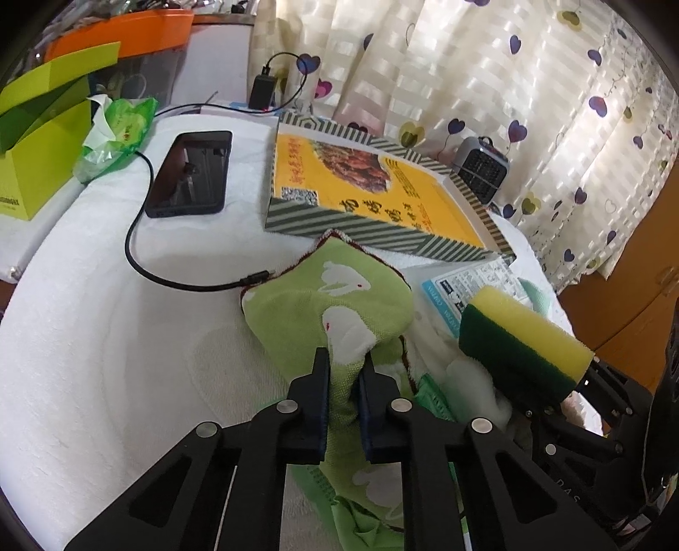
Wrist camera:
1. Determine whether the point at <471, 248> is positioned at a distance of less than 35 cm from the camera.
Yes.
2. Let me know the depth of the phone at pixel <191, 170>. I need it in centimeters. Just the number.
21.2
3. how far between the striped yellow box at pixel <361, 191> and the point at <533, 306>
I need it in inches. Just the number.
9.4
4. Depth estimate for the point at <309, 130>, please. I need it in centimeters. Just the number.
33.7
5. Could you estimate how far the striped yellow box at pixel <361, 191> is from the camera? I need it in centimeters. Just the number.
29.1
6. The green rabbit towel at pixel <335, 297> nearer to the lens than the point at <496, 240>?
Yes.
